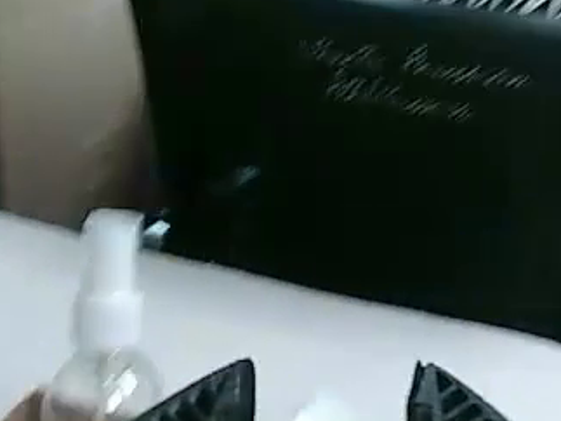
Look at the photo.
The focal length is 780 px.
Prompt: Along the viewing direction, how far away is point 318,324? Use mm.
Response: Approximately 494 mm.

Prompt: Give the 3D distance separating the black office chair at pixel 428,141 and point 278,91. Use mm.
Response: I'd say 120 mm.

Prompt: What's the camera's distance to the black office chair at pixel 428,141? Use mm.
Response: 593 mm or so.

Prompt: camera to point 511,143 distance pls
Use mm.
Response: That's 573 mm.

